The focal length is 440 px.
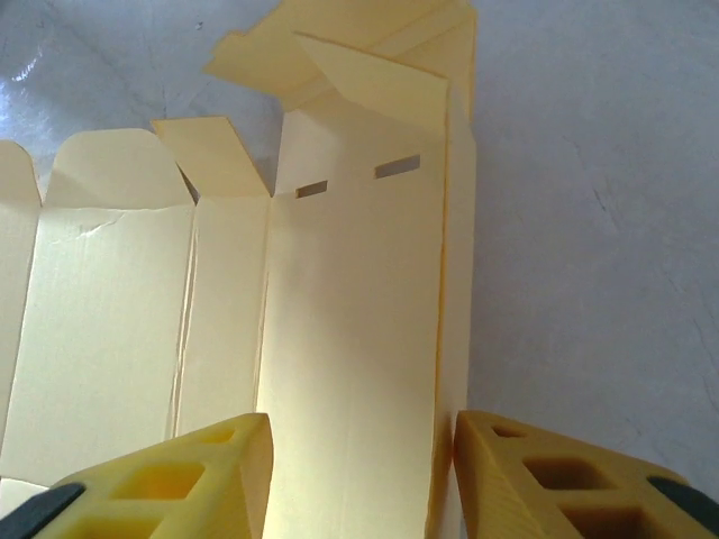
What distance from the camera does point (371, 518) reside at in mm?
145

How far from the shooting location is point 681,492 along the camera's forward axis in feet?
0.20

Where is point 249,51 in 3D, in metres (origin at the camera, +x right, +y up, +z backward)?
(-0.040, 0.085, -0.169)

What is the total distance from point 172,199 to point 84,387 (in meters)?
0.10

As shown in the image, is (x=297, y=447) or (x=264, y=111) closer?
(x=297, y=447)

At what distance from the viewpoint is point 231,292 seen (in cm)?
19.4

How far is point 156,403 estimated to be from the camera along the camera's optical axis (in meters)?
0.20

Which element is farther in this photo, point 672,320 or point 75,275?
point 75,275

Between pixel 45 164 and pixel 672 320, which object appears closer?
pixel 672 320

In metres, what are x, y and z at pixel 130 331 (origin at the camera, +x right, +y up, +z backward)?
(-0.106, -0.029, -0.208)

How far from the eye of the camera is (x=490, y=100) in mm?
174

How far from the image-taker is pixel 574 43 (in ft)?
0.55

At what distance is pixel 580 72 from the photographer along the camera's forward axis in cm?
16.5

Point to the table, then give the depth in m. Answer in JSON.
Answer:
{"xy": [595, 225], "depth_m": 0.157}

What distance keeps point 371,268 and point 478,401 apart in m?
0.06

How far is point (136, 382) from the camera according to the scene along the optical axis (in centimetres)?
20.3

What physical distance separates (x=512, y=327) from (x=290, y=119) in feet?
0.42

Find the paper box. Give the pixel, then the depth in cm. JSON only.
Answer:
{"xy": [349, 304], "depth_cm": 16.2}

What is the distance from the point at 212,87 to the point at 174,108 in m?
0.02
